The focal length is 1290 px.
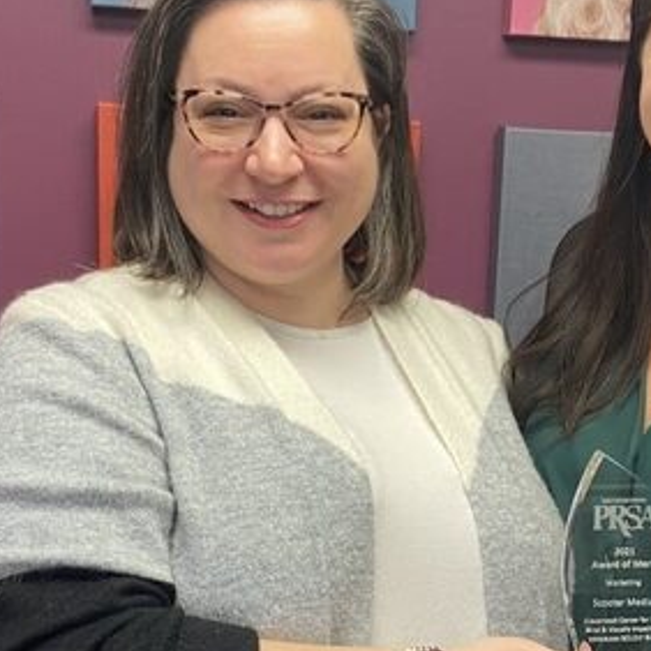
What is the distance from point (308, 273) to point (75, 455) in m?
0.28

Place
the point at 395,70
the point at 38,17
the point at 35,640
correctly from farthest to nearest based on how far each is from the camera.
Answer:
the point at 38,17, the point at 395,70, the point at 35,640

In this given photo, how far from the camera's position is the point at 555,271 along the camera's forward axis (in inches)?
57.2

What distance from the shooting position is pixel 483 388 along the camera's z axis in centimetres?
128

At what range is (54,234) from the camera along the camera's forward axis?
1826 mm

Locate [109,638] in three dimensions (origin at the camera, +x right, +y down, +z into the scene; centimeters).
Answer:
(-16, 23, 97)

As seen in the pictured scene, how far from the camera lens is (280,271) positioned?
115 centimetres

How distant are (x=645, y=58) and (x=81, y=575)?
2.44 ft

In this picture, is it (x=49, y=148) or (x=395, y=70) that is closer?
(x=395, y=70)

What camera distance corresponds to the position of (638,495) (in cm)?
114

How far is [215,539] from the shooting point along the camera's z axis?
3.40 ft

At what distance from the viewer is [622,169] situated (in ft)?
4.53

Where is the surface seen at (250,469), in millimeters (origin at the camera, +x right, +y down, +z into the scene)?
(-61, 118, 1059)

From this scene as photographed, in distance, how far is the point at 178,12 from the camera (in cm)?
116

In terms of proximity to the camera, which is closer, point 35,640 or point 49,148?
point 35,640

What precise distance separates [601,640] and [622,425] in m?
0.23

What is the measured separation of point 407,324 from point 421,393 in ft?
0.30

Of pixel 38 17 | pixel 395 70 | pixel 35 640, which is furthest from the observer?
pixel 38 17

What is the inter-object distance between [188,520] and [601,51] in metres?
1.08

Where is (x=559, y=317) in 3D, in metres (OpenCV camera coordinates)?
(0.25, -0.01, 1.38)

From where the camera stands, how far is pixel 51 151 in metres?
1.80

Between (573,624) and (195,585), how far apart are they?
0.36 meters

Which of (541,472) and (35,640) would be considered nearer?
(35,640)
